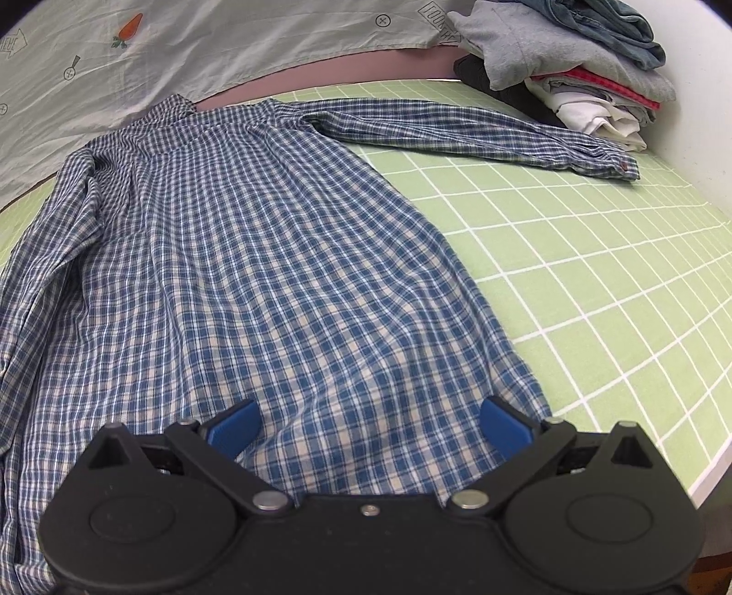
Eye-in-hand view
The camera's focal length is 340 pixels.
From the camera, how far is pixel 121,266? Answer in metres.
Approx. 0.201 metres

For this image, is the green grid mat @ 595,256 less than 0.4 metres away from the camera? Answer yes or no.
Yes

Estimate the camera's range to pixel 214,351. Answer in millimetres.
Approx. 156 millimetres

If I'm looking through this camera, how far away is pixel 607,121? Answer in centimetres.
Approx. 34.5 centimetres

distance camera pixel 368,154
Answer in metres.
Approx. 0.305 metres

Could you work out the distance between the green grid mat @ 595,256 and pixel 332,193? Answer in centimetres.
Approx. 21.0 centimetres

